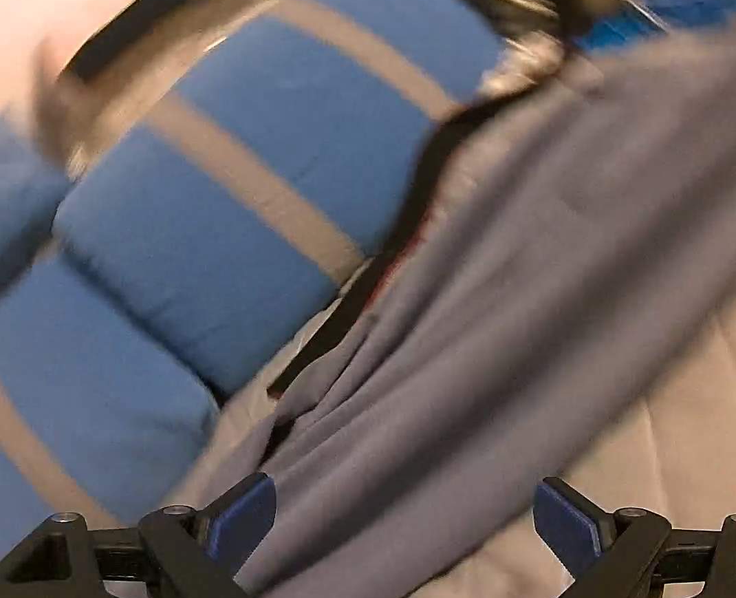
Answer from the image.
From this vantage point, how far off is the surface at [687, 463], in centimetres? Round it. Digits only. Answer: 16
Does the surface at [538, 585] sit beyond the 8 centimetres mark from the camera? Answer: yes
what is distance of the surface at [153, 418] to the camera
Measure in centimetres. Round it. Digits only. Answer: 50
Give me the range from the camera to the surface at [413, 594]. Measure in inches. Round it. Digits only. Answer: 8
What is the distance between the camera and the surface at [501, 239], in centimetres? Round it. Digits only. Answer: 37
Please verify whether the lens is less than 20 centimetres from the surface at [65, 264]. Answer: no
